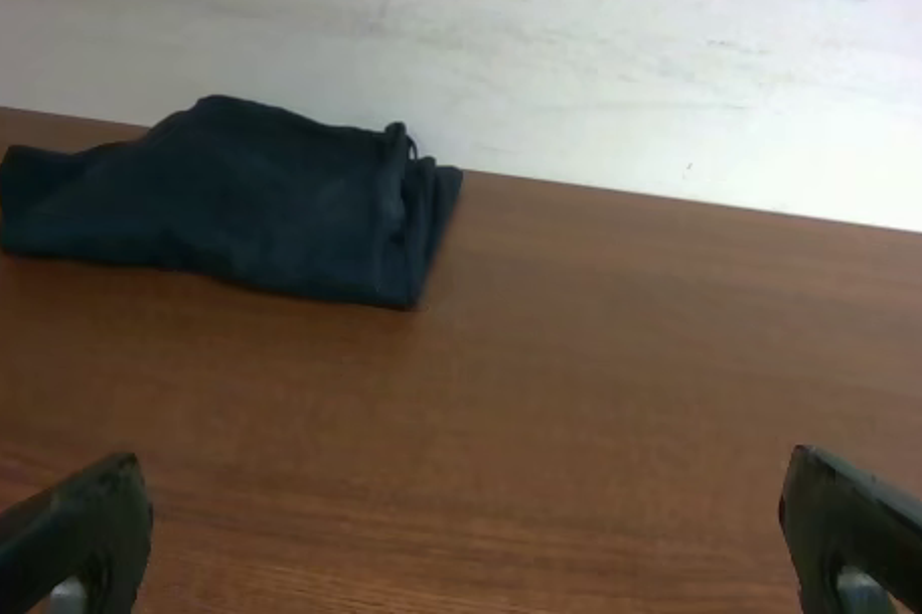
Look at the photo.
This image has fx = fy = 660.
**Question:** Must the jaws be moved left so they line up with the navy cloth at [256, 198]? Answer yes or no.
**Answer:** yes

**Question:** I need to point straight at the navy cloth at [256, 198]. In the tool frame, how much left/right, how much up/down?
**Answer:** It's 14.9cm to the left and 9.2cm down.

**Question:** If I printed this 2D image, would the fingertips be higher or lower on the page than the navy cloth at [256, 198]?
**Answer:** The fingertips are lower in the 2D image.

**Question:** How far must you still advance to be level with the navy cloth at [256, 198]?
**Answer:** The navy cloth at [256, 198] is 35.2cm ahead.

